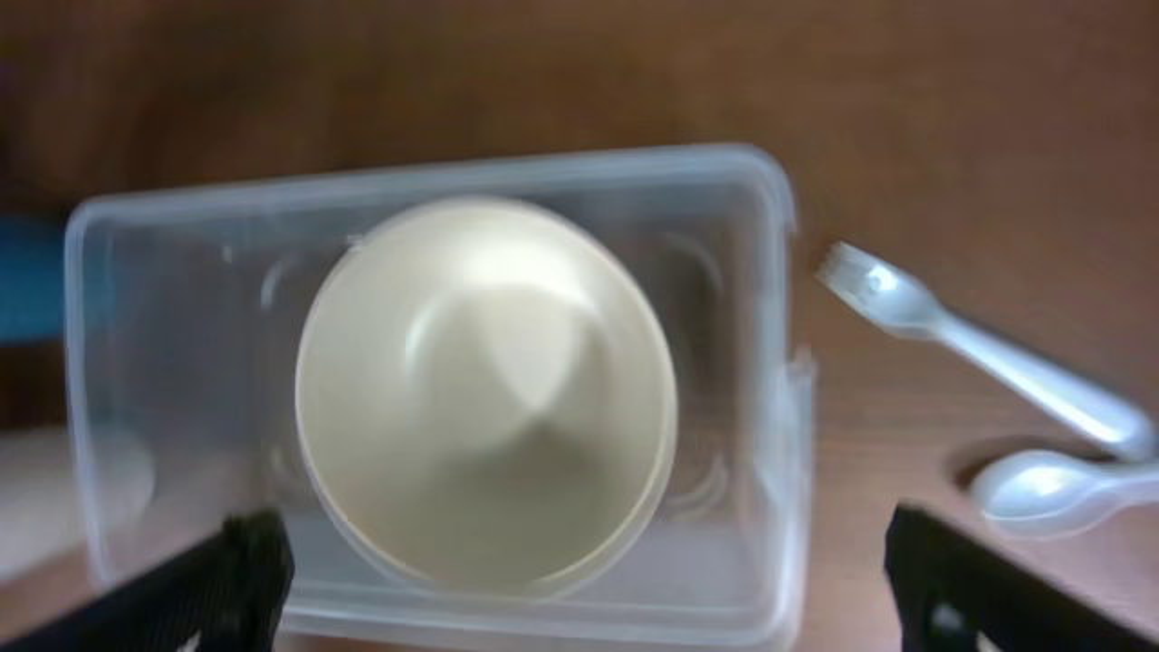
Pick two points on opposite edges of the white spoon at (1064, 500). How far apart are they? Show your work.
True size: about 3.9 cm
Edge pixels: (1064, 455), (1064, 535)
Size in pixels = 535 - 455 = 80 px
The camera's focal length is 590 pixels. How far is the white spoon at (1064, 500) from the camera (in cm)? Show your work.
Depth = focal length * true size / size in pixels = 590 * 3.9 / 80 = 28.8 cm
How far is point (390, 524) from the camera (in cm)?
27.3
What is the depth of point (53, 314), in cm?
38.0
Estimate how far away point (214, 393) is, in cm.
34.2
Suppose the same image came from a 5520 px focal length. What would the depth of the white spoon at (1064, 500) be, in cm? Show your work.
Depth = focal length * true size / size in pixels = 5520 * 3.9 / 80 = 269.1 cm
